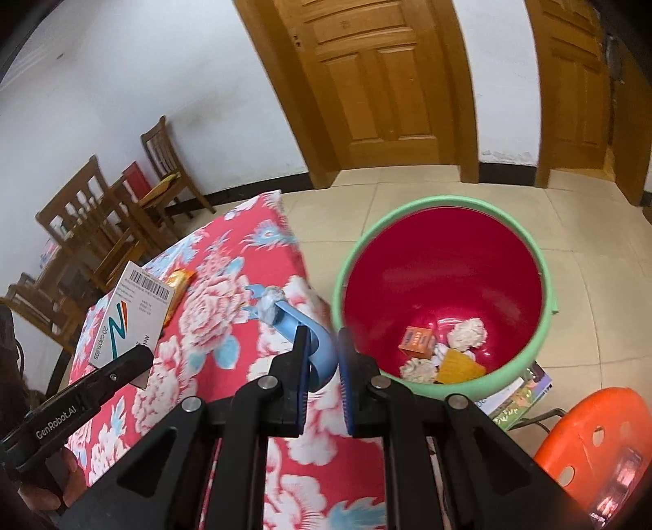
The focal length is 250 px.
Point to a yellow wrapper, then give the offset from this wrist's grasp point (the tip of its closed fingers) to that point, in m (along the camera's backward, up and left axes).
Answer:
(459, 366), offset (-0.205, -0.115, -0.212)

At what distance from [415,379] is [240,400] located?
0.377m

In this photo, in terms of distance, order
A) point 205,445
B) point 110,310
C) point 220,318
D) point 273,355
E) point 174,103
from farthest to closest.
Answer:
point 174,103, point 220,318, point 273,355, point 110,310, point 205,445

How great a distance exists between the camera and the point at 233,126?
4.357 feet

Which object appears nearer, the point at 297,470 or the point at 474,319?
the point at 297,470

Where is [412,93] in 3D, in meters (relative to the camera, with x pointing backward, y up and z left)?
(-1.039, 0.954, -0.476)

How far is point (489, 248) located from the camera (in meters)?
0.282

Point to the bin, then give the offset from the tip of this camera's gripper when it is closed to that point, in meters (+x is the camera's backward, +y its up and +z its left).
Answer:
[408,206], offset (-0.178, 0.120, -0.109)

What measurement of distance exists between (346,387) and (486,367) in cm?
38.7

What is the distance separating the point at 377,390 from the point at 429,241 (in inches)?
11.88

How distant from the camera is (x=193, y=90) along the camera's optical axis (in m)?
1.139

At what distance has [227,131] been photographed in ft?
4.482

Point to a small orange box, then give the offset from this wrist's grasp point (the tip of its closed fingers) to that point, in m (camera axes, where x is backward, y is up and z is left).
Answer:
[417,341], offset (-0.266, -0.085, -0.157)

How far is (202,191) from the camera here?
186.6 cm

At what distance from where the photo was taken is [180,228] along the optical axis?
77.00 inches

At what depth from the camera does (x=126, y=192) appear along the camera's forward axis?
1.035 meters

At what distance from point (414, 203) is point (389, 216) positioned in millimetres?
38

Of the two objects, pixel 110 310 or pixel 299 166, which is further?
pixel 299 166

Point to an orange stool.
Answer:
[591, 440]

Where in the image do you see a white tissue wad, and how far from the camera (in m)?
[271,304], 0.133 m

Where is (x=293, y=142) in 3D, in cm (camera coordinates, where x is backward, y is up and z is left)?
(-133.3, 75.1, 17.9)

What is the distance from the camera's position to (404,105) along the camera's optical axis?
1.112 m
